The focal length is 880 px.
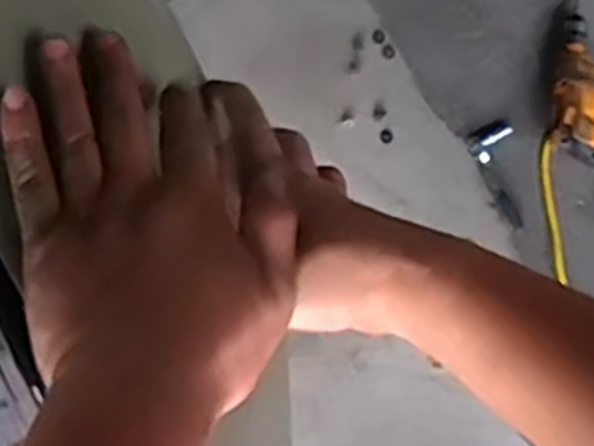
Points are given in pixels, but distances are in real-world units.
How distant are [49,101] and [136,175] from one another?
52 mm

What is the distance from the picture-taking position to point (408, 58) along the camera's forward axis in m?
1.337

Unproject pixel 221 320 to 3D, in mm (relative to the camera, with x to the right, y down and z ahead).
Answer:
(-30, 38, 353)

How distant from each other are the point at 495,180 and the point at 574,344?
3.170 feet

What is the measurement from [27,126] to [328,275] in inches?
5.85

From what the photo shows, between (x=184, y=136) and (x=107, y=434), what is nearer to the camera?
(x=107, y=434)

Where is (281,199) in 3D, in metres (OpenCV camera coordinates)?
(-0.007, -0.011, 0.399)

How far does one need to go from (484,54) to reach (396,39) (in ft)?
0.451

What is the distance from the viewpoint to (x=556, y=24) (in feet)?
4.329

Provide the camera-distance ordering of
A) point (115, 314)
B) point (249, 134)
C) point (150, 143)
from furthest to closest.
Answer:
point (249, 134), point (150, 143), point (115, 314)

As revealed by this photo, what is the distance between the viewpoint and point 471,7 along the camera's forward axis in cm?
134.2

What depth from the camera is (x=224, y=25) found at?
4.456 feet

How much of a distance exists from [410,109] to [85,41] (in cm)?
94.8

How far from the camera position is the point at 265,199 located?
0.397 metres

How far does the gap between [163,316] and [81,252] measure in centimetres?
4.4

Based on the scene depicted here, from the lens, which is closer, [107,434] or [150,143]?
[107,434]

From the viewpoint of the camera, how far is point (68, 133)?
385 millimetres

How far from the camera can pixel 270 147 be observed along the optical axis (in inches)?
18.28

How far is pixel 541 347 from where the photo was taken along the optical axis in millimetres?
366

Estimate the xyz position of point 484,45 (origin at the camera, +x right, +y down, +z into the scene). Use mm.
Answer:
(288, -272, 1332)

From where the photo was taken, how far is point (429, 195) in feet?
4.333

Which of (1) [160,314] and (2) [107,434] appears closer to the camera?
(2) [107,434]

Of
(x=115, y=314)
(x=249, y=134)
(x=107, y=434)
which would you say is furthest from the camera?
(x=249, y=134)
